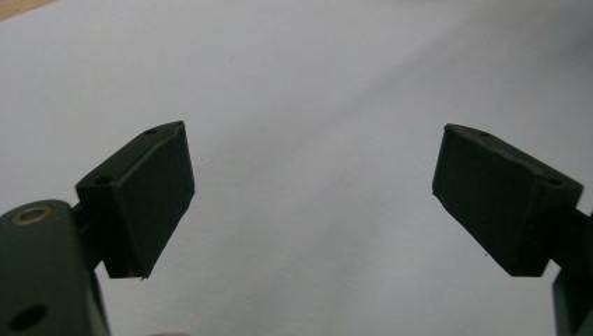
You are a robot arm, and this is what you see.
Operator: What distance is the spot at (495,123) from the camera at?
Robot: 20.7 cm
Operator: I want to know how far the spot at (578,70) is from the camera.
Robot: 22.9 cm
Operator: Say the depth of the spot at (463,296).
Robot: 15.5 cm
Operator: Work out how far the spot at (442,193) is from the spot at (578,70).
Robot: 22.9 cm
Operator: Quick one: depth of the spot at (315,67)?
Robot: 24.1 cm
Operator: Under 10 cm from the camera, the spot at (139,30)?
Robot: nope
